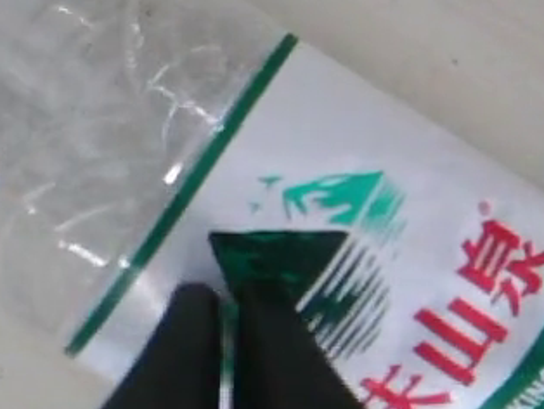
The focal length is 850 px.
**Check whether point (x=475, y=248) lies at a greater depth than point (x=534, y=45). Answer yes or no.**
No

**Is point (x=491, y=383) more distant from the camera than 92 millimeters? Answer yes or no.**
Yes

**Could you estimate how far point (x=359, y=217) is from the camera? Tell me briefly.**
Somewhere near 122 millimeters.

